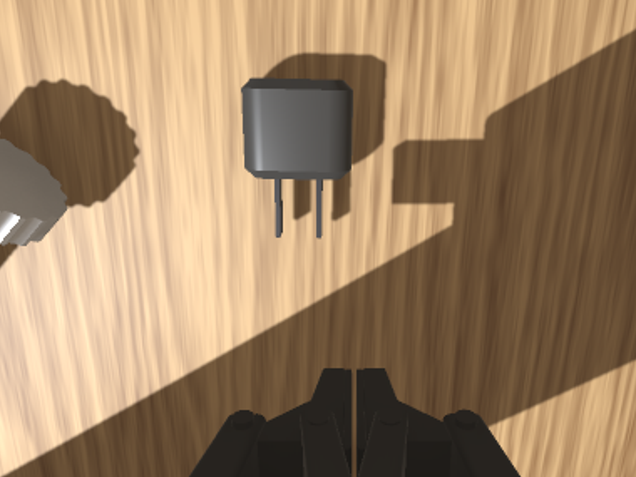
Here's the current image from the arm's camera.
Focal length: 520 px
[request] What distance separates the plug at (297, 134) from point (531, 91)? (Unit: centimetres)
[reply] About 7.4 cm.
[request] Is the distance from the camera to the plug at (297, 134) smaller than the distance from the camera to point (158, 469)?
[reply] Yep.
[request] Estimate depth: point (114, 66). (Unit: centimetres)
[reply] About 16.4 cm.
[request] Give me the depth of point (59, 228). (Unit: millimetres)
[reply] About 180 mm.
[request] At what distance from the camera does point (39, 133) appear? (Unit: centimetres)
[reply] About 17.1 cm.
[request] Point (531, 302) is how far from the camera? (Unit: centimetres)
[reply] About 17.7 cm.
